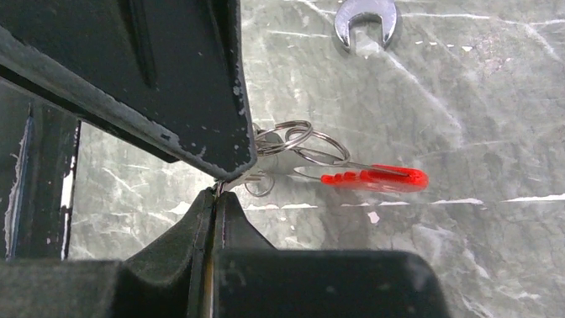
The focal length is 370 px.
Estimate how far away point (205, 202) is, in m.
0.13
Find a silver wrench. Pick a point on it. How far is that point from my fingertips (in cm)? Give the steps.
Where the fingertips would meet: pixel (219, 200), depth ≈ 14.9 cm
Silver wrench: pixel (369, 5), depth ≈ 26.2 cm
Forward = object depth − fingertip depth = 26.2 − 14.9 = 11.3 cm
Right of the fingertips ≈ 10.4 cm
Down from the fingertips ≈ -12.6 cm
Distance = √(forward² + right² + down²) = √(11.3² + 10.4² + (-12.6)²) = 19.9 cm
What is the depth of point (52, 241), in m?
0.33
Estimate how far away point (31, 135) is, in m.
0.36
